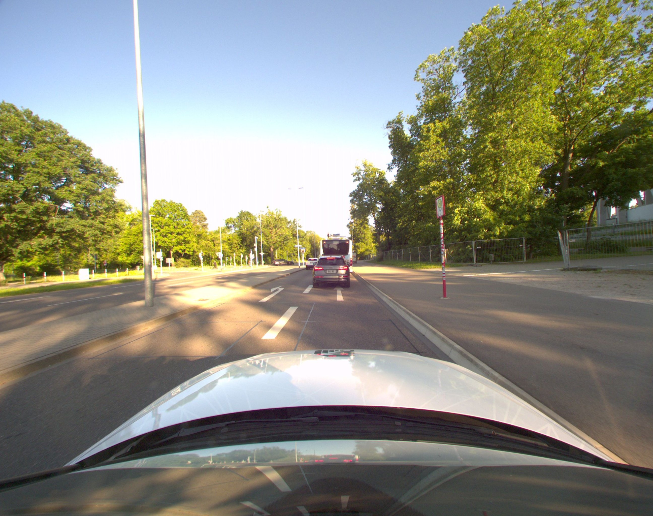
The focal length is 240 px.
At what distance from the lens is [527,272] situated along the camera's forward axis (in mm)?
12555

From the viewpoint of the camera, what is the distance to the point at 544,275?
1051cm

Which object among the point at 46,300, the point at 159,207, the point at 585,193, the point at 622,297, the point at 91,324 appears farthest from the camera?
the point at 159,207

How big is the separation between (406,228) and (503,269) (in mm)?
27542

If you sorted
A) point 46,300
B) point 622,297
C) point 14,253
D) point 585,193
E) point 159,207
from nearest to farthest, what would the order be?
point 622,297 → point 46,300 → point 585,193 → point 14,253 → point 159,207

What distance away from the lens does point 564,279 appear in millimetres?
9344

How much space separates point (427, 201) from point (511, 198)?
739cm

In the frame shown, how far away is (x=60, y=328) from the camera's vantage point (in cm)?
499

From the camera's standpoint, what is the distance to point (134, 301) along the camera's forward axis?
8.99 meters

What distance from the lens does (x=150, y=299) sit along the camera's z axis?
8.65 metres

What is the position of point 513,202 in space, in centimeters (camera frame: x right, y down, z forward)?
(1476, -433, 1983)

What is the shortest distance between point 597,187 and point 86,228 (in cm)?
5602

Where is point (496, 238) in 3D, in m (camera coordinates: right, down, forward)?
(13.16, -1.39, 19.49)

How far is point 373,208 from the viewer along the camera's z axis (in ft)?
144

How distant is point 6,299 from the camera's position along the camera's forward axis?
37.4 feet

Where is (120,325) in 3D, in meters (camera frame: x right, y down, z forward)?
(-4.51, 1.46, 5.24)

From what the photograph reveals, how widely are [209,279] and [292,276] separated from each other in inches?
255

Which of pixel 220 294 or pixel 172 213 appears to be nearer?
pixel 220 294

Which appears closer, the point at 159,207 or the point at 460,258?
the point at 460,258

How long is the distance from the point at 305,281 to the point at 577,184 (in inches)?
1199

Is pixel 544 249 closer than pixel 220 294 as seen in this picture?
No

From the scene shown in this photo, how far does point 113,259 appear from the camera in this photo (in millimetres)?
75530

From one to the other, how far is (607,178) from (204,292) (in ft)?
114
